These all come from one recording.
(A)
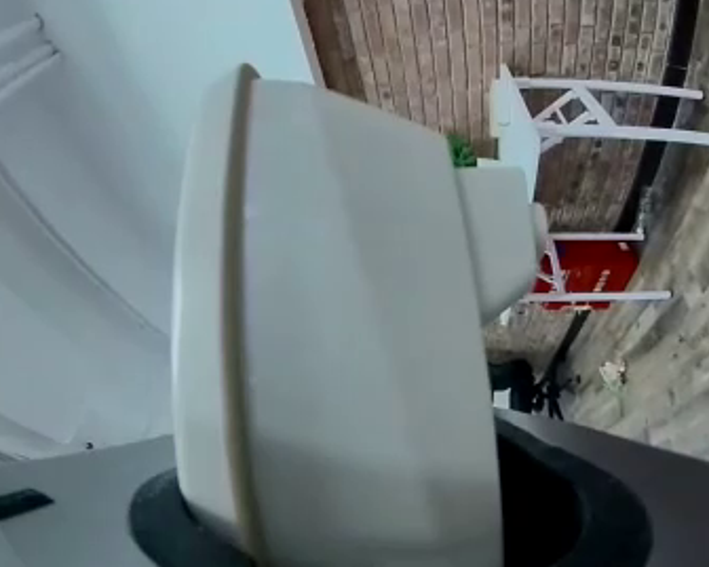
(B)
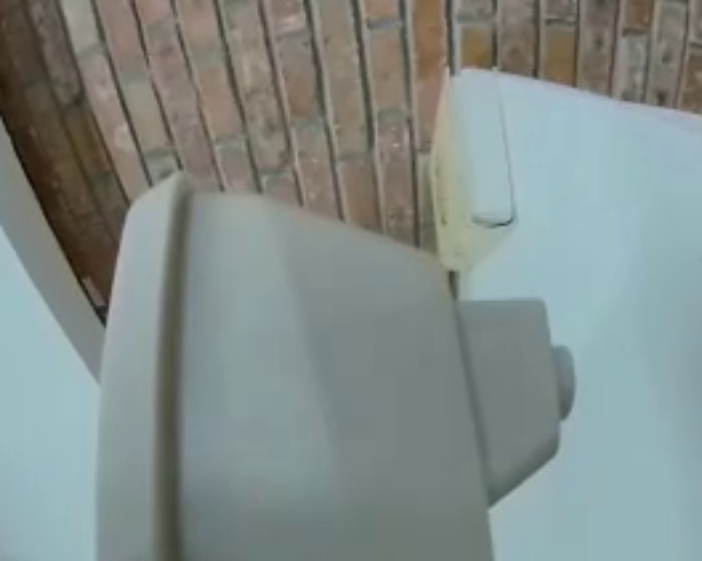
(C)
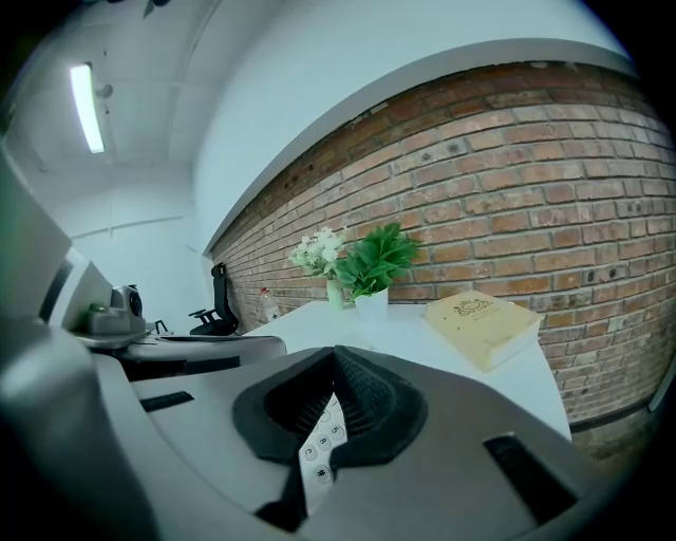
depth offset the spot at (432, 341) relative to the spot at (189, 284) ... -1.57 metres.
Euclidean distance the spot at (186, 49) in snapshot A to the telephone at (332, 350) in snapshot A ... 1.51 metres.
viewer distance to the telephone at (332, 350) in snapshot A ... 0.06 metres.
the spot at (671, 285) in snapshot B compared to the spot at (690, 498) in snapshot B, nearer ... The spot at (690, 498) in snapshot B.
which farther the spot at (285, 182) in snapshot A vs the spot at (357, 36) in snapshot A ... The spot at (357, 36) in snapshot A.
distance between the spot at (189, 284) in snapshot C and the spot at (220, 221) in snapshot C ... 1.54 metres.
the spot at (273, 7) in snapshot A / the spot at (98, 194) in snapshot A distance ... 1.73 metres.
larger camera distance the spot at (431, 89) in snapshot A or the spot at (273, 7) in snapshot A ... The spot at (431, 89) in snapshot A.
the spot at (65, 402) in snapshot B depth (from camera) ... 0.72 metres.
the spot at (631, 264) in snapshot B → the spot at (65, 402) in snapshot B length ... 0.94 metres.
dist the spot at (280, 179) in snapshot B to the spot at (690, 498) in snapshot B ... 0.63 metres.
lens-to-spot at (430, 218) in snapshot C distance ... 0.42 metres.
